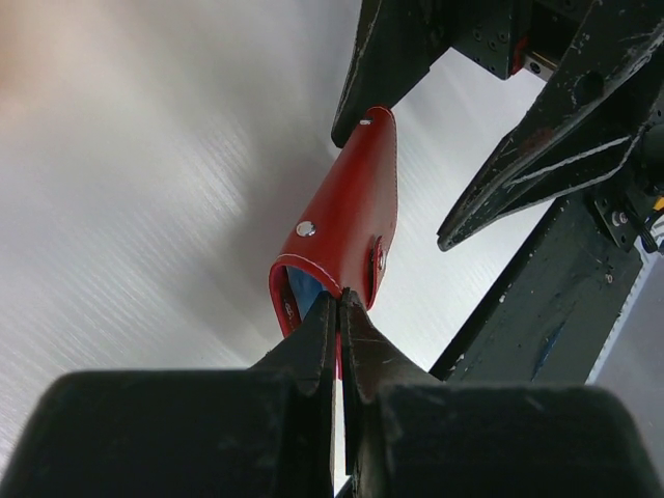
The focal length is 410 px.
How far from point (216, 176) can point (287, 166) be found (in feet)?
0.125

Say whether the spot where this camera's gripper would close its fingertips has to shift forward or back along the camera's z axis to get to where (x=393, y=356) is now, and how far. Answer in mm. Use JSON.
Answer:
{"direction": "back", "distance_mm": 62}

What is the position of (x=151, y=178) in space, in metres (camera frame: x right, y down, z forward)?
(-0.083, -0.032, 0.180)

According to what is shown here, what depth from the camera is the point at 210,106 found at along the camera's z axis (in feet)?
0.636

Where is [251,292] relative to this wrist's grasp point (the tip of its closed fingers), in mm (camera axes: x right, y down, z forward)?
(-43, 2, 51)

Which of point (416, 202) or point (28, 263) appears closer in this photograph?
point (28, 263)

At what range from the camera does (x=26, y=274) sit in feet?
0.515

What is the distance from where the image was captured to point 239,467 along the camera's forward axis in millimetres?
29

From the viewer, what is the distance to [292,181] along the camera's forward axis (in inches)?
8.40

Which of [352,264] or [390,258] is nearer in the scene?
[352,264]

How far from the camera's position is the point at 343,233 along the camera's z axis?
0.470ft

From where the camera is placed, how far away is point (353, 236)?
0.150 m

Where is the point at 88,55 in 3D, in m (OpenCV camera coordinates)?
(-0.106, -0.082, 0.170)

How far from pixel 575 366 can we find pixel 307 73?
0.969ft

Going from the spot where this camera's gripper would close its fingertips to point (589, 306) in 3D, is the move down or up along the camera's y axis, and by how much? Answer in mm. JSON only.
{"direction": "down", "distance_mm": 28}

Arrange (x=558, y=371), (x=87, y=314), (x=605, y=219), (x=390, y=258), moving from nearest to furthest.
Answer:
1. (x=87, y=314)
2. (x=390, y=258)
3. (x=558, y=371)
4. (x=605, y=219)

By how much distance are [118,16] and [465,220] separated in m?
0.173

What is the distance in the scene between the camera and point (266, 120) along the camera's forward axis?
20.8cm

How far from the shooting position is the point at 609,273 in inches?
13.60

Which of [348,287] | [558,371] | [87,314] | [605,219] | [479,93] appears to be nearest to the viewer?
[348,287]

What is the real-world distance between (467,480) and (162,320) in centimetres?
17.6

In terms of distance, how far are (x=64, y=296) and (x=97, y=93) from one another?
8.6 cm

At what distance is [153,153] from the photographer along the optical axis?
18.1 centimetres

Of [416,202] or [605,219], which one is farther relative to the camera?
[605,219]

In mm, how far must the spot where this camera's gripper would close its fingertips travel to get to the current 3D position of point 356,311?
30

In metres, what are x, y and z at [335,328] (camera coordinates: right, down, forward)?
(0.000, 0.021, 0.109)

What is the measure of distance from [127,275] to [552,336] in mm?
293
